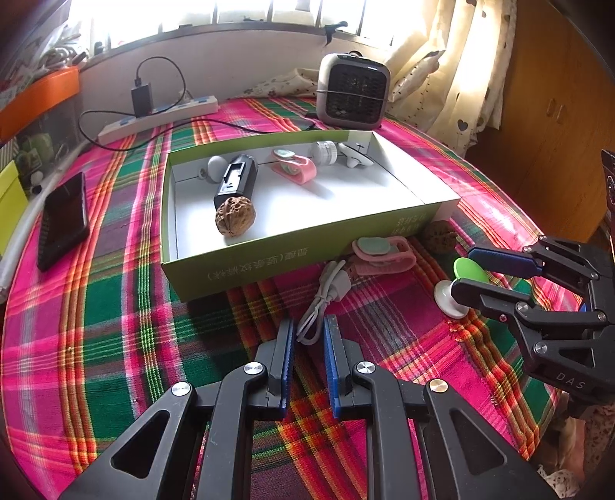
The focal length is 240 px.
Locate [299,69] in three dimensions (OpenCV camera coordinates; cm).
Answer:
(-1.9, -48.7, 45.4)

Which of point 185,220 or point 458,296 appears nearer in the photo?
point 458,296

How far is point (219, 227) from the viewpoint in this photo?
0.148m

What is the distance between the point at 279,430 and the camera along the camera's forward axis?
92 millimetres

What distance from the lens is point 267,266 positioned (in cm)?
13.3

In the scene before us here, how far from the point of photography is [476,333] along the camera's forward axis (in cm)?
13.3

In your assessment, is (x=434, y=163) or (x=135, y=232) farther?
(x=434, y=163)

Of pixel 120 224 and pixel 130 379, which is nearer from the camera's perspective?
pixel 130 379

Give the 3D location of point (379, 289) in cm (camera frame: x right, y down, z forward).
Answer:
(4.8, 1.8, 15.2)

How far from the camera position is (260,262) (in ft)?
0.420

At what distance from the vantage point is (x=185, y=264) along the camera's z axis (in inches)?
4.15

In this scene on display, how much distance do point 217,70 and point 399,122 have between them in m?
0.464

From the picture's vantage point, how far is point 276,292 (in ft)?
0.465

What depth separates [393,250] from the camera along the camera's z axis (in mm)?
153

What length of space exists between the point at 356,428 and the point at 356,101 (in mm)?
406

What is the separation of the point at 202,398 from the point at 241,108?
1.618ft

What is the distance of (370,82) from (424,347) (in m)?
0.373
